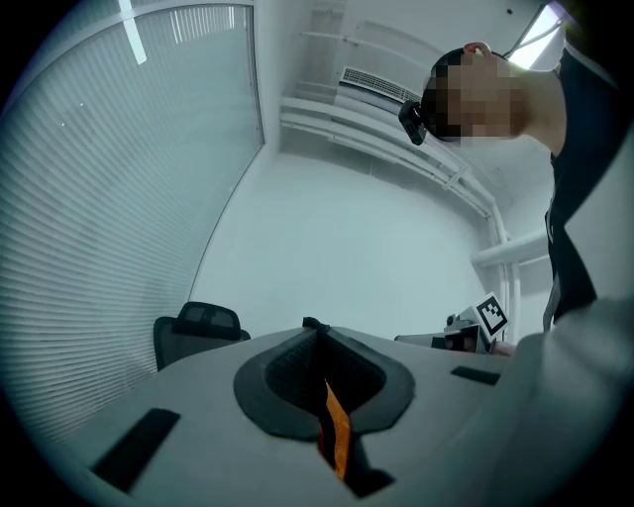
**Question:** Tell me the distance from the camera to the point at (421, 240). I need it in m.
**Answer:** 1.42m

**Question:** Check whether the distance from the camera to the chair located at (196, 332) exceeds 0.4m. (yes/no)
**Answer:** yes

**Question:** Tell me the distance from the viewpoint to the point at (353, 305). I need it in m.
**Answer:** 1.13m

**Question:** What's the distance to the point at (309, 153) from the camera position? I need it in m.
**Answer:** 1.56m

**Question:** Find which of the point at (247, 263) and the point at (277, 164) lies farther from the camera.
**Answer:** the point at (277, 164)

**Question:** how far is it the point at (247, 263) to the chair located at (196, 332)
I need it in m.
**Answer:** 0.61m

